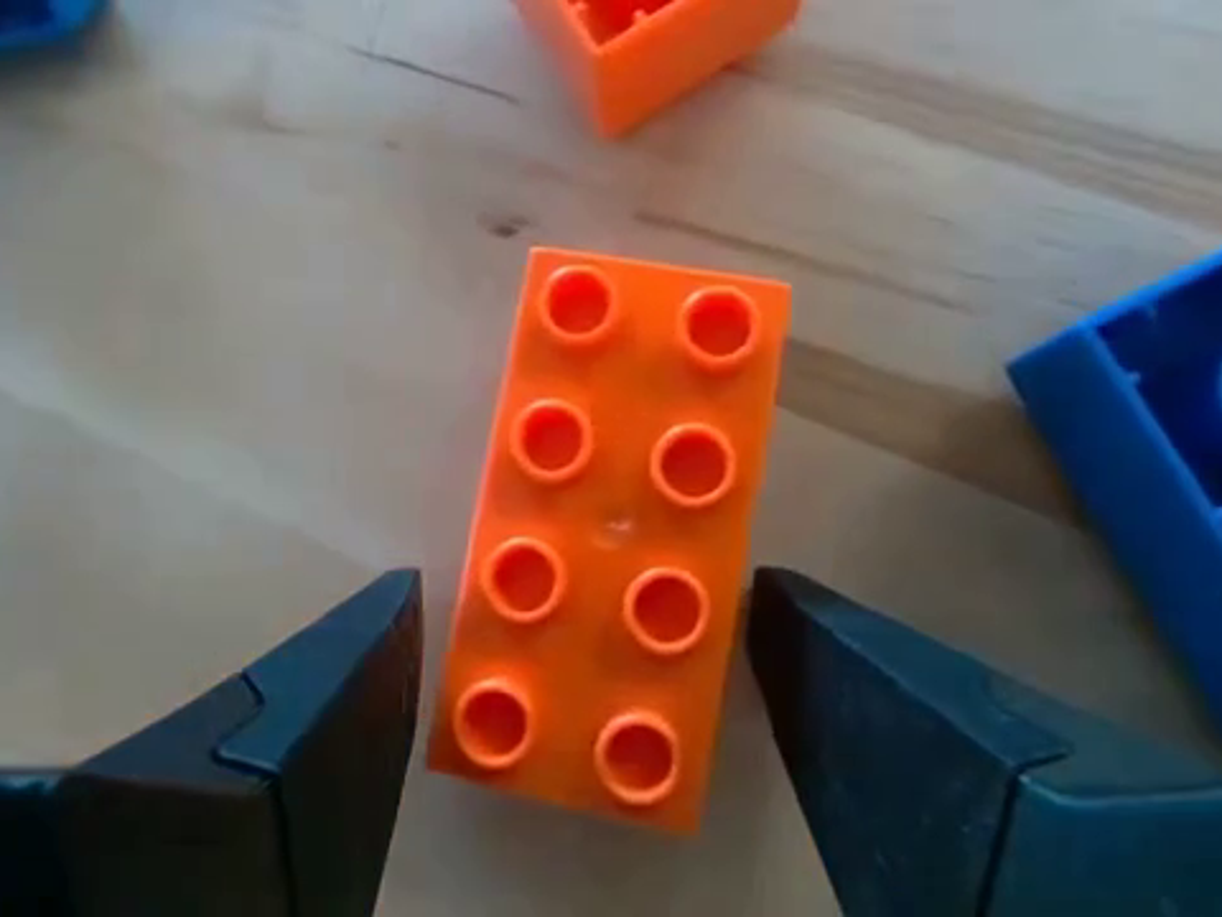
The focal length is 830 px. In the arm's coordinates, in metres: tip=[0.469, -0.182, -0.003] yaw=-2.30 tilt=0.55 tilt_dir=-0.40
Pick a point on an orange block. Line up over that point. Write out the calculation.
Orange block: at (614, 538)
Going straight down, the gripper lands at: (601, 601)
Error right in the image ≈ 0.004 m
Error up in the image ≈ 0.008 m
Image right, in the arm's axes = (cos(yaw), sin(yaw)) = (cos(-2.30), sin(-2.30)) = (-0.666, -0.746)
Image up, in the arm's axes = (-sin(yaw), cos(yaw)) = (0.746, -0.666)
Move = error right · image right + error up · image up = 0.004 · (-0.666, -0.746) + 0.008 · (0.746, -0.666) = (0.003, -0.008) m
Goal = tip + move = (0.469, -0.182) + (0.003, -0.008) = (0.472, -0.190) m
Length of the move = √(0.003² + (-0.008)²) = 0.009 m
Lined up to begin with (within 0.02 m)? 0.009 < 0.02, so yes
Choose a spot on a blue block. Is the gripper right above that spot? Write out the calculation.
Blue block: at (1195, 513)
Going straight down, the gripper lands at: (601, 601)
Error right in the image ≈ 0.061 m
Error up in the image ≈ 0.009 m
Image right, in the arm's axes = (cos(yaw), sin(yaw)) = (cos(-2.30), sin(-2.30)) = (-0.666, -0.746)
Image up, in the arm's axes = (-sin(yaw), cos(yaw)) = (0.746, -0.666)
Move = error right · image right + error up · image up = 0.061 · (-0.666, -0.746) + 0.009 · (0.746, -0.666) = (-0.034, -0.051) m
Goal = tip + move = (0.469, -0.182) + (-0.034, -0.051) = (0.435, -0.233) m
Length of the move = √((-0.034)² + (-0.051)²) = 0.061 m
Lined up (within 0.02 m)? 0.061 ≥ 0.02, so no
